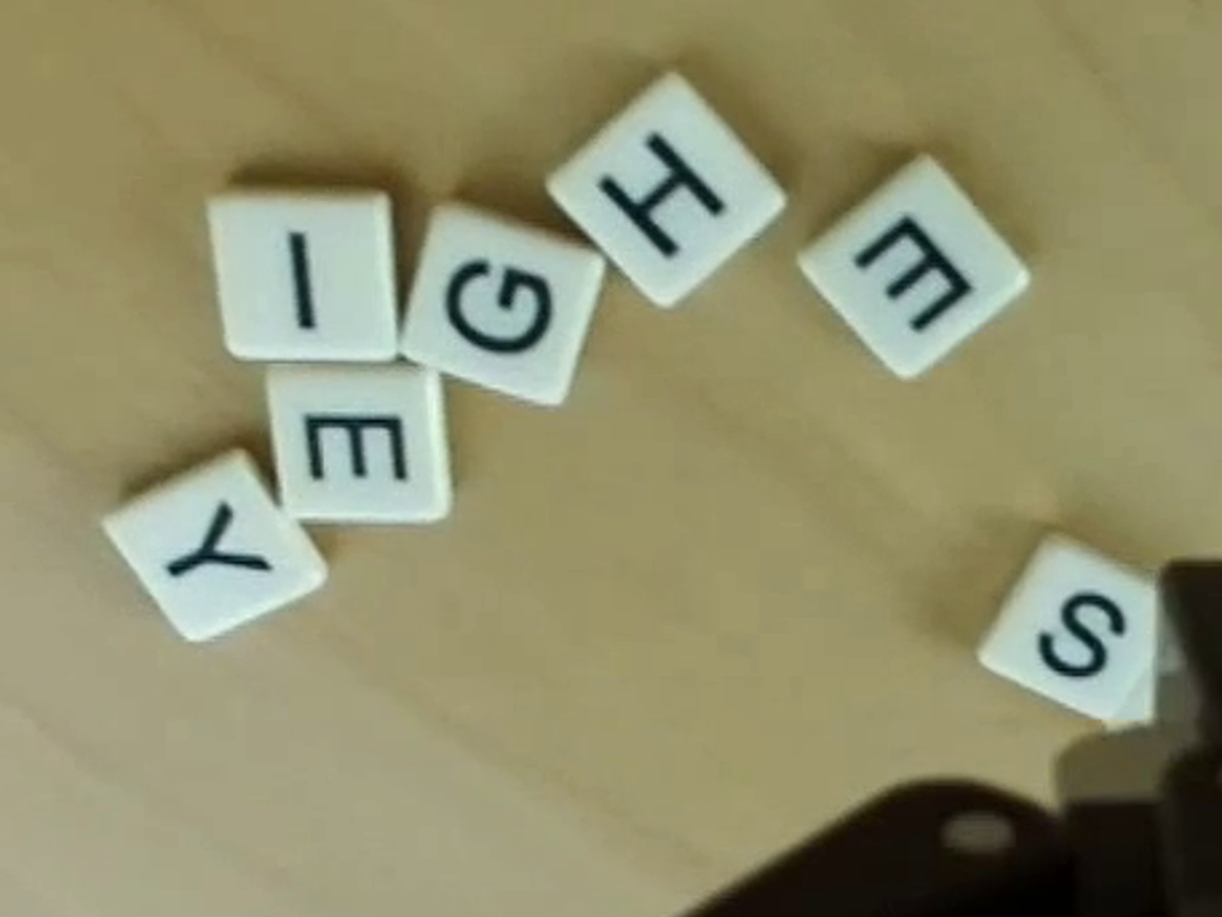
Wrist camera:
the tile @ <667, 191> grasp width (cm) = 2
